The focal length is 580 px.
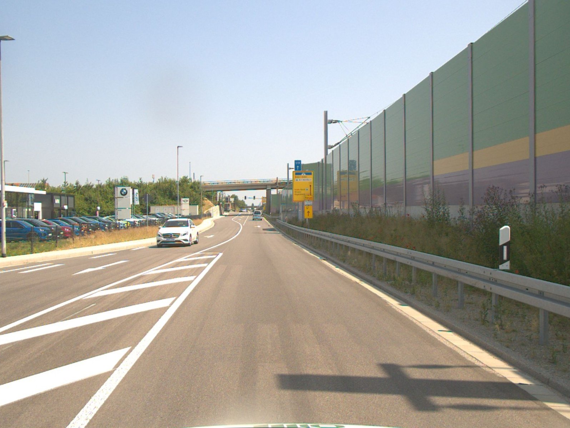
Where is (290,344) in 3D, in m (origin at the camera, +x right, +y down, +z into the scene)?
(0.07, 1.46, 6.80)

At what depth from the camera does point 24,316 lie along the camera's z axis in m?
8.79

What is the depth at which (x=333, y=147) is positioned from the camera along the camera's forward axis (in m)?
51.0

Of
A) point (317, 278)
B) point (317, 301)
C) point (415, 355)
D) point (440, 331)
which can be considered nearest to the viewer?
point (415, 355)

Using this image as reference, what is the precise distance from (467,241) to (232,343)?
8.48 meters

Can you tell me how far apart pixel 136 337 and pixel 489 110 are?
1240cm

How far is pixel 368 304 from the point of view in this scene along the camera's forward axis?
9.87m

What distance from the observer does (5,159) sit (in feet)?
72.6

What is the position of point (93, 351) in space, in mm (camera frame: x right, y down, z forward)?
(-2116, 1445, 6305)

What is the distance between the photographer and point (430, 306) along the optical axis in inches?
369

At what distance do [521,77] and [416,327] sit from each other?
8706 millimetres

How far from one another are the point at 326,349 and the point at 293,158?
147ft

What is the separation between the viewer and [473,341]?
23.4ft

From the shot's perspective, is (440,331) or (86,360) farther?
(440,331)

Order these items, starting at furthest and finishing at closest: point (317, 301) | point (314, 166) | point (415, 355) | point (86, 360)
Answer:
point (314, 166) > point (317, 301) > point (415, 355) > point (86, 360)

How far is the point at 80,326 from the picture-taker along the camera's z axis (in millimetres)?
7805

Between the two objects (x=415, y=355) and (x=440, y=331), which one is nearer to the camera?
(x=415, y=355)

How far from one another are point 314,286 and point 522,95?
22.4 ft

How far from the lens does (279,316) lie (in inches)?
332

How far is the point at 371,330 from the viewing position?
756 centimetres

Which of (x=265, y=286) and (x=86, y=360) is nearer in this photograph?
(x=86, y=360)

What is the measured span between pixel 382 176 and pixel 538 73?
15.7 metres

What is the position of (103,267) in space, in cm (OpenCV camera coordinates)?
(-575, 161, 1802)
